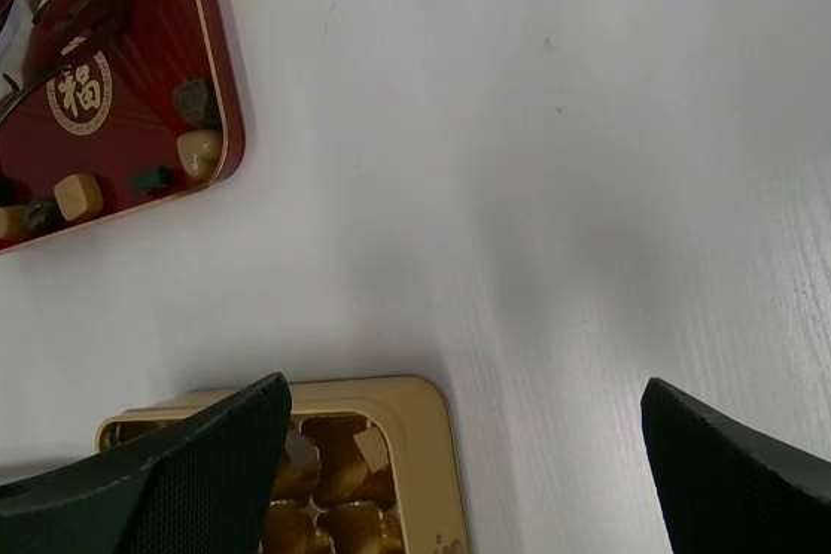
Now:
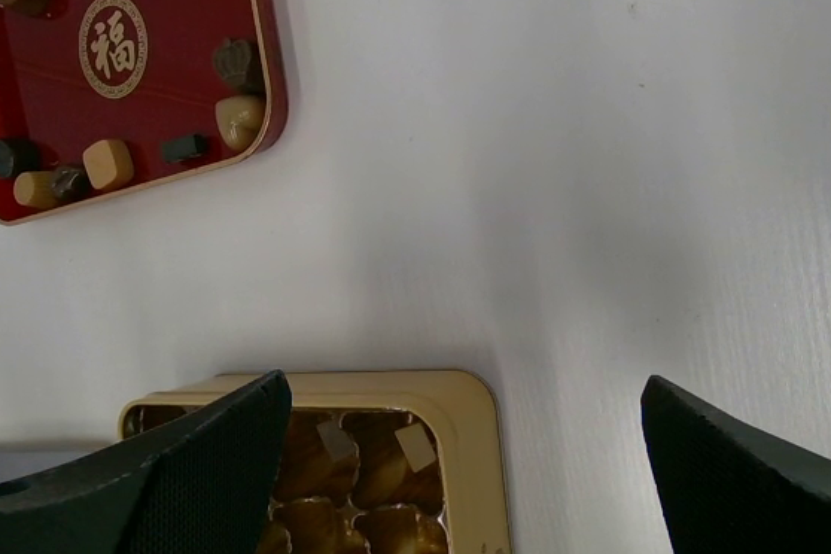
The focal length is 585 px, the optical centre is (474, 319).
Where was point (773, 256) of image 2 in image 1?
[683, 259]
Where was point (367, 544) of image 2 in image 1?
[330, 541]
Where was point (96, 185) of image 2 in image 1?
[67, 217]
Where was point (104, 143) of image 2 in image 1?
[74, 177]
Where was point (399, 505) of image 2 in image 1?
[358, 502]
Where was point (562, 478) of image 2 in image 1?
[510, 471]
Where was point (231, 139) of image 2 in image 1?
[193, 170]
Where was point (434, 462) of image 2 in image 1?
[388, 461]
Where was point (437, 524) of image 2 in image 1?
[396, 520]
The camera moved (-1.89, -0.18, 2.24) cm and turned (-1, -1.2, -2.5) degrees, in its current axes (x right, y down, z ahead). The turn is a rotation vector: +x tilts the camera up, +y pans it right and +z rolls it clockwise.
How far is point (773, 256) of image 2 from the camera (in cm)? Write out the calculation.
In image 1: (683, 259)
Lens distortion: small
Without the rotation = (683, 259) rotated by (1, 1.2, 2.5) degrees = (700, 258)
Shift in x = 700 - 773 = -73 px
Pixels from centre = 700 - 474 = 226 px
Depth = (focal length * move right - pixels from centre * move ahead) / shift = (585 * (-1.89) - 226 * 2.24) / (-73) = (-1105.65 - 506.24) / (-73) = -1611.89 / (-73) = 22.1 cm
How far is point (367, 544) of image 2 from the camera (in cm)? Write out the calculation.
In image 1: (330, 541)
Lens distortion: small
Without the rotation = (330, 541) rotated by (1, 1.2, 2.5) degrees = (335, 522)
Shift in x = 335 - 367 = -32 px
Pixels from centre = 335 - 474 = -139 px
Depth = (focal length * move right - pixels from centre * move ahead) / shift = (585 * (-1.89) - (-139) * 2.24) / (-32) = (-1105.65 - (-311.36)) / (-32) = -794.29 / (-32) = 24.8 cm
